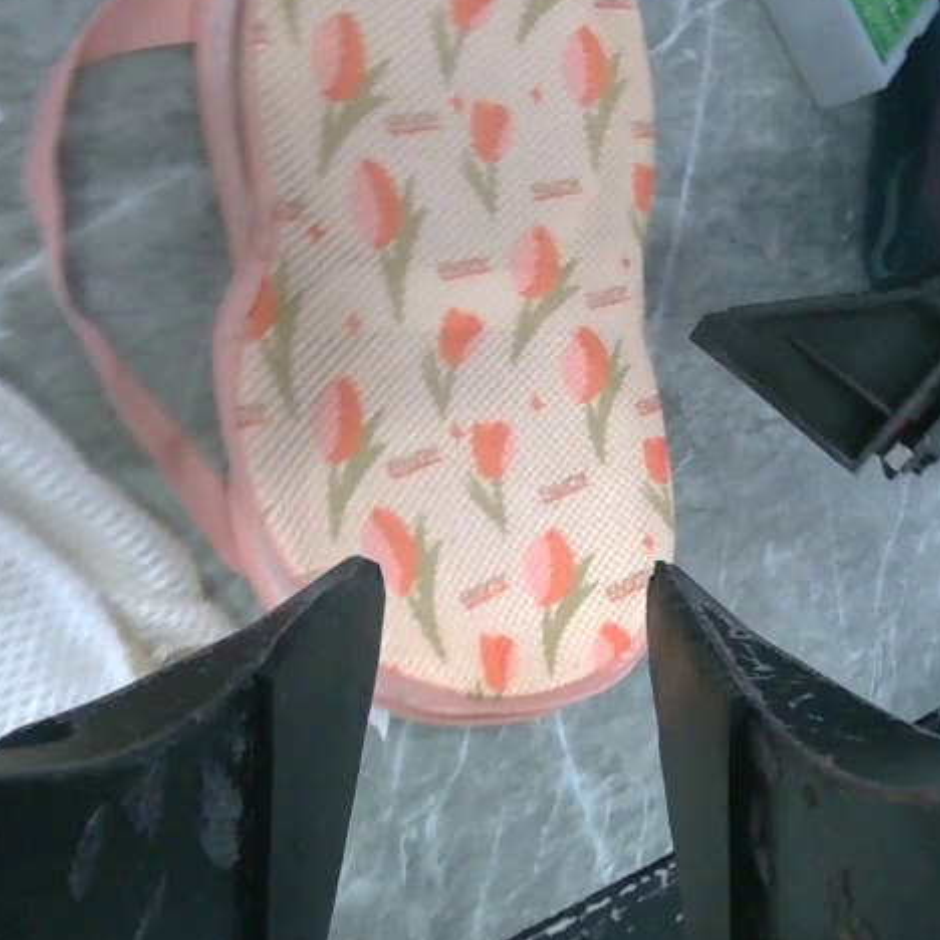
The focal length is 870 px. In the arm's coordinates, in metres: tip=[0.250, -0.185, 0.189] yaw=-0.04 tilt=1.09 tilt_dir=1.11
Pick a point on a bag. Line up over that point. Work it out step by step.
Bag: at (428, 131)
Spot straight below the gripper: (205, 544)
Gap right in the image ≈ 0.063 m
Gap up in the image ≈ 0.148 m
Image right, in the arm's axes = (cos(yaw), sin(yaw)) = (cos(-0.04), sin(-0.04)) = (0.999, -0.040)
Image up, in the arm's axes = (-sin(yaw), cos(yaw)) = (0.040, 0.999)
Move = gap right × image right + gap up × image up = 0.063 × (0.999, -0.040) + 0.148 × (0.040, 0.999) = (0.069, 0.145) m
New position = tip + move = (0.250, -0.185) + (0.069, 0.145) = (0.319, -0.040) m
Distance to move = √(0.069² + 0.145²) = 0.161 m
Lined up before the move (within 0.02 m)? 0.161 ≥ 0.02, so no
